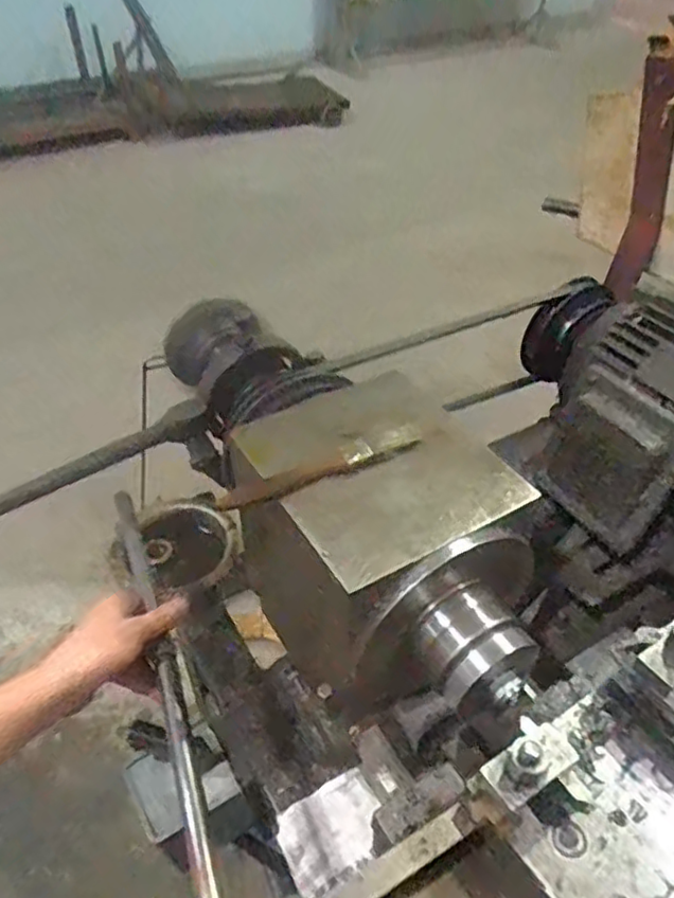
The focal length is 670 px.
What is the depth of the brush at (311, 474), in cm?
47.1
